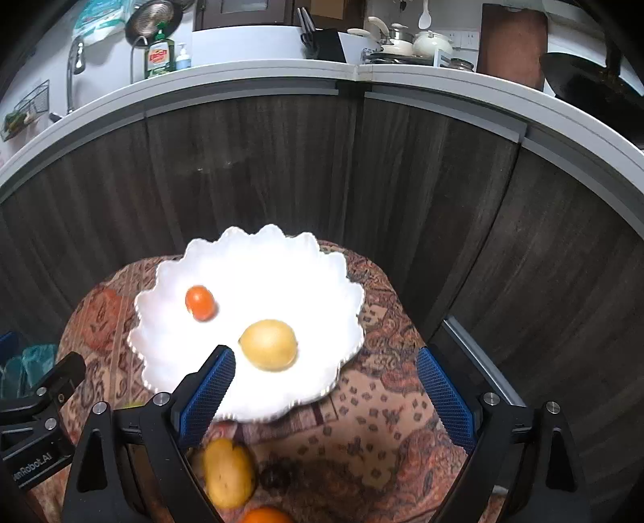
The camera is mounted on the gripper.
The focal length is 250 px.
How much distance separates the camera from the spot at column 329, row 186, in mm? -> 587 mm
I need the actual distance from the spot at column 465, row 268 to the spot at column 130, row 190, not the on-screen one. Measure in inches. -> 24.9 in
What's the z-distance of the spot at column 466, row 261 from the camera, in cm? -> 34.1 cm
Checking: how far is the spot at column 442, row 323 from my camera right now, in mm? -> 428 mm
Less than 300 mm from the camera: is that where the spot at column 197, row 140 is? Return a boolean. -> false
